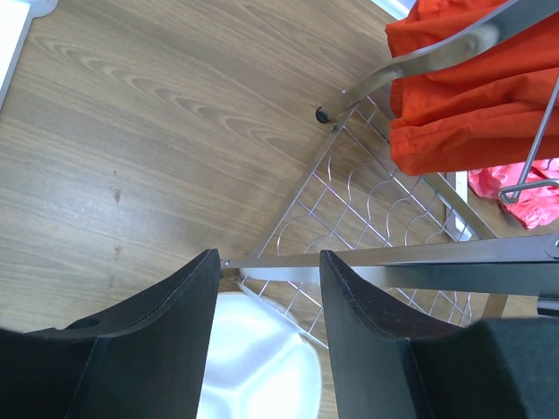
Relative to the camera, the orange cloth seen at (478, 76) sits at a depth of 349 millimetres.
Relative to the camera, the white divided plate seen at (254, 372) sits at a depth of 376 millimetres.
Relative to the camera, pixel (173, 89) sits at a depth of 412 millimetres.
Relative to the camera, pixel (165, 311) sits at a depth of 84 millimetres.
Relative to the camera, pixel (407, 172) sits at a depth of 420 millimetres.
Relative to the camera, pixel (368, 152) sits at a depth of 524 millimetres.
